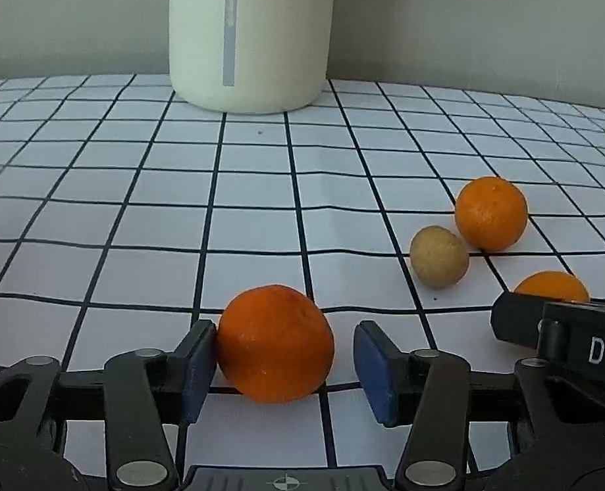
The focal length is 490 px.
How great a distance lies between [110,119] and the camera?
0.348 meters

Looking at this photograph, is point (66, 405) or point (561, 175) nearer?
point (66, 405)

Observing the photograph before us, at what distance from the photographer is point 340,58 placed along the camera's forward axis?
18.93 inches

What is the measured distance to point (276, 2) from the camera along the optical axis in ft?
1.053

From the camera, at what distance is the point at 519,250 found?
25.0 centimetres

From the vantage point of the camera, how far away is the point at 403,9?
0.456m

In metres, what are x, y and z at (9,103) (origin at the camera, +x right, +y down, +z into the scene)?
(-0.259, -0.123, 0.368)

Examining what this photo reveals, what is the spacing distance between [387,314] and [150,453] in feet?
0.491

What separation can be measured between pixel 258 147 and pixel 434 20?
0.277 meters

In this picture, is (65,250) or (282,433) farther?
(65,250)

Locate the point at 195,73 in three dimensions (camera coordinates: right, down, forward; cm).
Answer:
(-8.1, -13.0, 35.2)

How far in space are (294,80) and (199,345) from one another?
0.288 meters

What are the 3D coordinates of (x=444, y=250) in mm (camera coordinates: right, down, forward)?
(61, 2, 208)

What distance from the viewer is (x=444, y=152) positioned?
13.60 inches

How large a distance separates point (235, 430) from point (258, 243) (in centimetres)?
10.5

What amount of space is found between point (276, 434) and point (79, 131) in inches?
10.83

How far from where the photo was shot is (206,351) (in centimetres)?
12.8

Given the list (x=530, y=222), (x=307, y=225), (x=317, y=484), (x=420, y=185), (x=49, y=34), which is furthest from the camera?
(x=49, y=34)

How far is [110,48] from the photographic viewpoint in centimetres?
45.4

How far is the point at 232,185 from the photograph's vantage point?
282 millimetres

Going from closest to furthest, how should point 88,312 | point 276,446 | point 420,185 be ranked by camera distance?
point 276,446 < point 88,312 < point 420,185

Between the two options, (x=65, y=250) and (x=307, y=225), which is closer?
(x=65, y=250)

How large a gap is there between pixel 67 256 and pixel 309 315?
134mm
